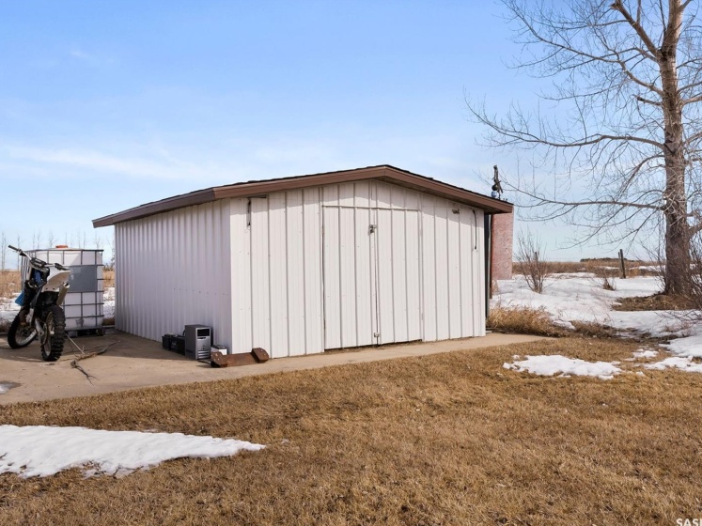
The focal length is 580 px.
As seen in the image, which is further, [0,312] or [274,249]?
[0,312]

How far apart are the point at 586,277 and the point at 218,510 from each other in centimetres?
2208

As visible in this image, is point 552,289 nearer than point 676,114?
No

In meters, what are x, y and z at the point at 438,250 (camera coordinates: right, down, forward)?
(1.42, -0.21, 9.51)

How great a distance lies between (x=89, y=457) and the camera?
4.01 metres

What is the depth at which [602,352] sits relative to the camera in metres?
8.33

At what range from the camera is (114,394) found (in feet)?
19.4

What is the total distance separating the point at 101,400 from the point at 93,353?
2.90m

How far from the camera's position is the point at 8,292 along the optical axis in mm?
19440

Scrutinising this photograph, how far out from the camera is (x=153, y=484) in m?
3.57

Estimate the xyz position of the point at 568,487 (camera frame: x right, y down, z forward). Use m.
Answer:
(1.32, 1.36, 3.55)

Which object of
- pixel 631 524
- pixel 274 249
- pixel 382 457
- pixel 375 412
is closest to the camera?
pixel 631 524

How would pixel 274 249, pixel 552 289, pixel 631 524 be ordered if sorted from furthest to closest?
pixel 552 289 → pixel 274 249 → pixel 631 524

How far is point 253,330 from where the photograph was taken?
25.5 ft

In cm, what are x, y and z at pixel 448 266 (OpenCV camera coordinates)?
(161, 5, 964)

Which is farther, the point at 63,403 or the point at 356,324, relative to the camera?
the point at 356,324

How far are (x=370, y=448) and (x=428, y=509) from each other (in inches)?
42.6

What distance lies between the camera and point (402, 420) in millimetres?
5107

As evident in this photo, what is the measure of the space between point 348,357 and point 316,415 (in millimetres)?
2798

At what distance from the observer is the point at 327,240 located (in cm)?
846

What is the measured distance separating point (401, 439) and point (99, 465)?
2.15m

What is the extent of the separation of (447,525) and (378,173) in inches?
242

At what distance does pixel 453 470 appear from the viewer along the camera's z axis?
378 cm
